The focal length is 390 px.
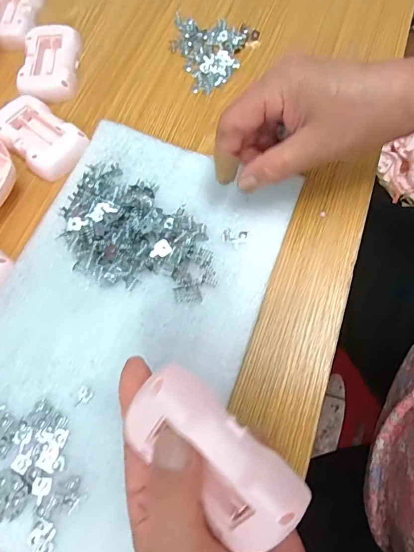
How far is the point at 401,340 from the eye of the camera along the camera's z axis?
0.457m

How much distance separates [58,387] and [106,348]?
0.129 feet

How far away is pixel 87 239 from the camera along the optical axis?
29.4 centimetres

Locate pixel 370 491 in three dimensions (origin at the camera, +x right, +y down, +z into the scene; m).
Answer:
(0.132, 0.171, 0.310)

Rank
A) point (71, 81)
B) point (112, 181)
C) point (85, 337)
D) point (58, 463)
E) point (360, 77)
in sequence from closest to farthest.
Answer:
point (360, 77), point (58, 463), point (85, 337), point (112, 181), point (71, 81)

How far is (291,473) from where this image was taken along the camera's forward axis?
16.0cm

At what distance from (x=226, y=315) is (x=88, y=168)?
0.169 meters

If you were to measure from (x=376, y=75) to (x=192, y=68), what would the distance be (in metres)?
0.204

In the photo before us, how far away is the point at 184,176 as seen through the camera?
0.319 meters

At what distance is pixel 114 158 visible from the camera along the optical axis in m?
0.331

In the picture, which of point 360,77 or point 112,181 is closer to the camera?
point 360,77

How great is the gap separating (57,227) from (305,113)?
0.206 meters

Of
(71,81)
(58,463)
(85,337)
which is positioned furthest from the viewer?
(71,81)

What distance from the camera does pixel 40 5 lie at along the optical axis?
40.6cm

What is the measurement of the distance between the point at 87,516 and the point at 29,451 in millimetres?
55

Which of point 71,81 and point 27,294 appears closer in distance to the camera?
point 27,294

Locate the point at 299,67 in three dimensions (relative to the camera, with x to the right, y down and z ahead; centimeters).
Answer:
(5.7, -12.9, 22.9)

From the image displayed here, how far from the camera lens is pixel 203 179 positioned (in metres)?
0.316

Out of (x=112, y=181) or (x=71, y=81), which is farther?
(x=71, y=81)

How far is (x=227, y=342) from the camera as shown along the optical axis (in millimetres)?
273

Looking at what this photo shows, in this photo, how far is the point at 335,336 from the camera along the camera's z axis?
0.273 metres

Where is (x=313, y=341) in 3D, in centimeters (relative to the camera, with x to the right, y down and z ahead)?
(7.6, 4.6, 27.3)

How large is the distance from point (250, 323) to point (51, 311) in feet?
0.475
